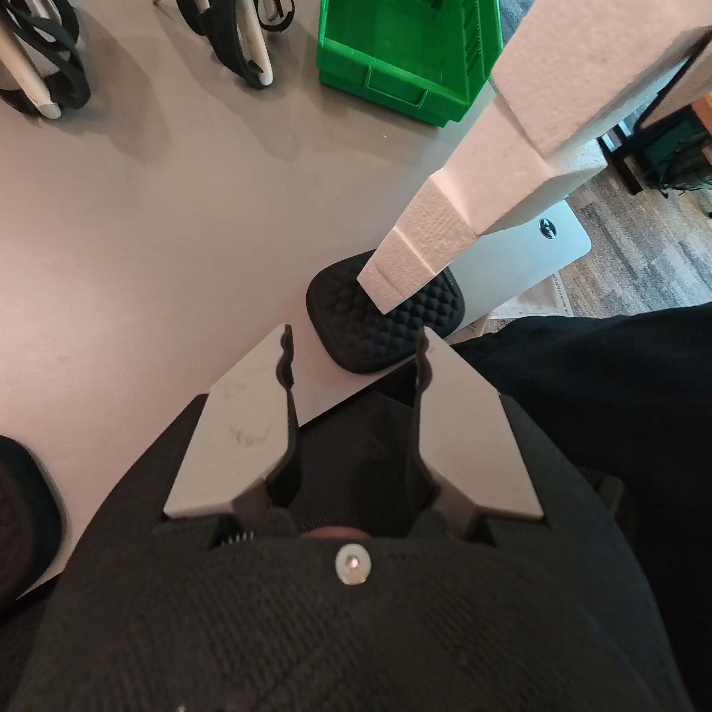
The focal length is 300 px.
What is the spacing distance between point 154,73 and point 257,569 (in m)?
0.49

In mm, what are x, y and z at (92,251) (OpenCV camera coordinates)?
(-238, -95, 270)

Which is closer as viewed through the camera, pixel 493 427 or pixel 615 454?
pixel 493 427

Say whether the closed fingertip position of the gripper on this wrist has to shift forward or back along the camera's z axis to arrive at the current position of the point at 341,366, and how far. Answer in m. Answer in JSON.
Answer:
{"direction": "forward", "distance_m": 0.157}

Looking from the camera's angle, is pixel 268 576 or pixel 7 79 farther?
pixel 7 79

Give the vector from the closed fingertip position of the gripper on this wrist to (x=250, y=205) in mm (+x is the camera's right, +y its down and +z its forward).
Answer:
(-115, -150, 174)

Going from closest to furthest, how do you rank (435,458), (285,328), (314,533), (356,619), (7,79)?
(356,619), (435,458), (285,328), (314,533), (7,79)

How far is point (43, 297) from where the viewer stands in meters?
0.25

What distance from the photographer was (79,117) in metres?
0.29

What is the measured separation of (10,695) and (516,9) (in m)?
3.52

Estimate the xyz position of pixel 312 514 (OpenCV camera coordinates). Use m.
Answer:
(-0.038, 0.138, 0.260)

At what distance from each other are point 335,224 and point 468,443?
33.4cm

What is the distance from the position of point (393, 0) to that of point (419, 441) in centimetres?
71.2

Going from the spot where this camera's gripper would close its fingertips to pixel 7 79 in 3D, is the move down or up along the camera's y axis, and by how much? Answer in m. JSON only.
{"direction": "up", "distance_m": 0.245}

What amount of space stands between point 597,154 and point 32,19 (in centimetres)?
43.7

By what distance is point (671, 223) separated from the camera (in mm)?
2042

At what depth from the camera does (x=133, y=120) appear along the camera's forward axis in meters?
0.31

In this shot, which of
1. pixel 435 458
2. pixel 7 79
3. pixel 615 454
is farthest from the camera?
pixel 7 79

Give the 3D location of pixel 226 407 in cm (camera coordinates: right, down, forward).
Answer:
(-3.7, 1.5, 8.6)

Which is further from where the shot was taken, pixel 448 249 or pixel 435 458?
pixel 448 249

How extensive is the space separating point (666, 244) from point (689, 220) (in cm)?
43.0

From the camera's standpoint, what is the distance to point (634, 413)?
168mm

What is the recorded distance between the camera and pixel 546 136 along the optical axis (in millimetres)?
131

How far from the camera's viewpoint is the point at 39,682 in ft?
0.14

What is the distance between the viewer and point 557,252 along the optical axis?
1.498 feet

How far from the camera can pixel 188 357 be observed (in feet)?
0.90

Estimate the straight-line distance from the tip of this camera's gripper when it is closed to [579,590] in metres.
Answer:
0.12
